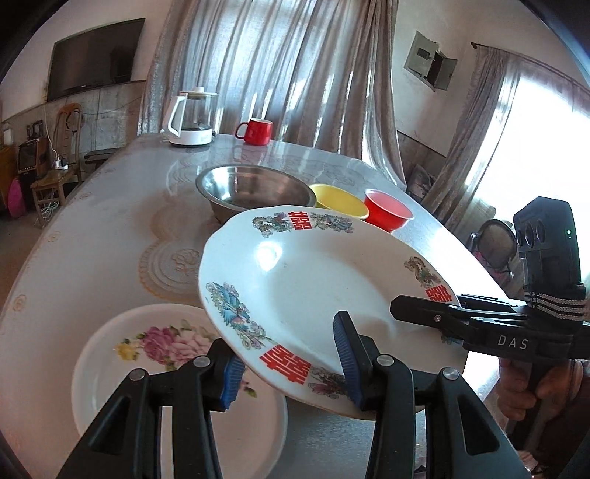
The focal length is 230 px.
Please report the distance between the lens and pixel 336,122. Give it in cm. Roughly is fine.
roughly 162 centimeters
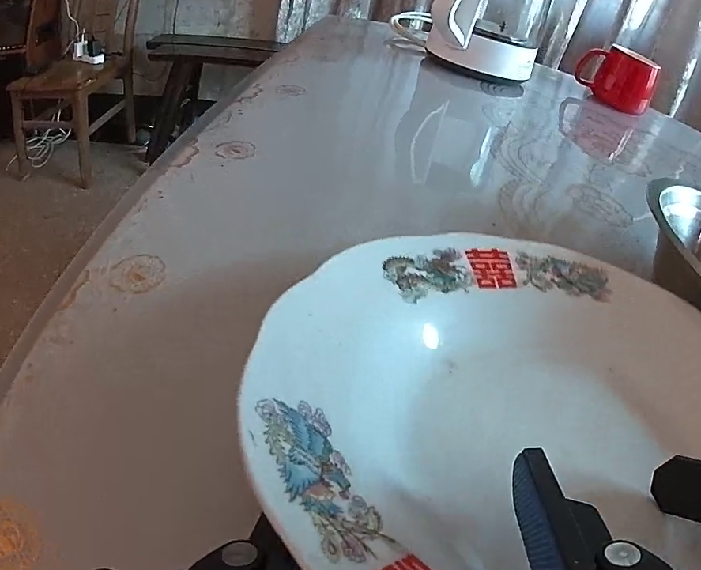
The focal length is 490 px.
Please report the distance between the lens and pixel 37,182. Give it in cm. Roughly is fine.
roughly 164 centimeters
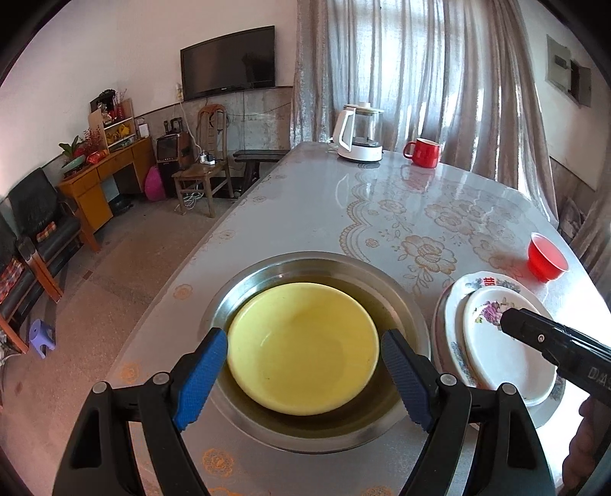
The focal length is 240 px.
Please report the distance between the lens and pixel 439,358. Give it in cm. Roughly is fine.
roughly 17 centimeters
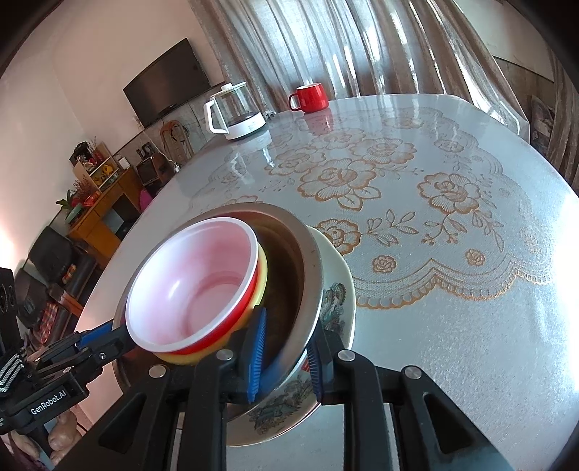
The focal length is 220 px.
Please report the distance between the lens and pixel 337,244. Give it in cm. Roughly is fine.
roughly 22 centimeters
